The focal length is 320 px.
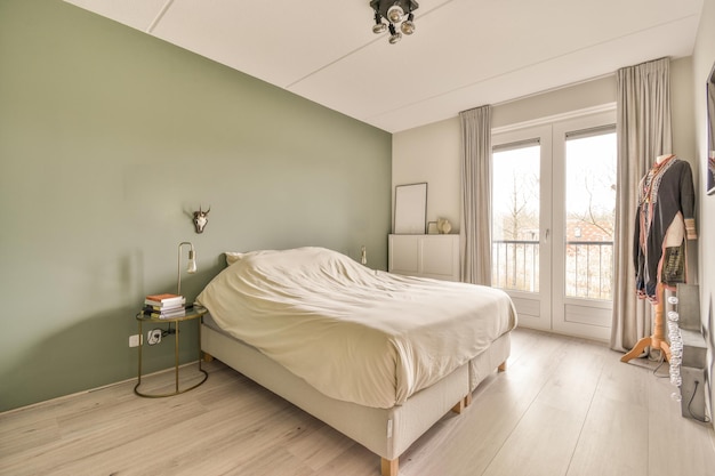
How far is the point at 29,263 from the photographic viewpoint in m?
2.10

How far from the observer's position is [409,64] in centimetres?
297

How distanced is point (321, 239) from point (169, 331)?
1.87m

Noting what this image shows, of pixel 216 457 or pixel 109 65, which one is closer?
pixel 216 457

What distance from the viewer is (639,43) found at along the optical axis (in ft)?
8.69

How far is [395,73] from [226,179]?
1.95 m

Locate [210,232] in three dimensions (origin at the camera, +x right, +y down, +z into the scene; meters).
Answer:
(-1.36, -0.05, 2.96)

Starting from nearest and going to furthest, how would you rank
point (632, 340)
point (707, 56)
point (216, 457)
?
point (216, 457)
point (707, 56)
point (632, 340)

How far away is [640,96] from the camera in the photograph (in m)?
2.96

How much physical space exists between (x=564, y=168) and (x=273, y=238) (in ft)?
10.8

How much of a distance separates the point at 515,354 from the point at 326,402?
6.95 ft

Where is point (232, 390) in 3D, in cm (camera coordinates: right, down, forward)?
(-91, 112, 234)

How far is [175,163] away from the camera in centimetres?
274

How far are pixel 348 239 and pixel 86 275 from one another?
2743mm

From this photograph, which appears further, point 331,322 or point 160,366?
point 160,366

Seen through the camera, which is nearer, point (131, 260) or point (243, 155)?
point (131, 260)

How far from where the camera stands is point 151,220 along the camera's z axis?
2602 millimetres

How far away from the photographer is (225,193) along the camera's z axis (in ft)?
10.0

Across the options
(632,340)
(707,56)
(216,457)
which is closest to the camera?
(216,457)

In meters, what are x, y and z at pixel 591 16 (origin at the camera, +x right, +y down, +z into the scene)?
(1.69, -1.61, 2.32)

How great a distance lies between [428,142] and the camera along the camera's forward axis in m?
4.61

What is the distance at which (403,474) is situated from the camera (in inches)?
59.7

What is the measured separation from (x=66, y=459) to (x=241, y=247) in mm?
1905
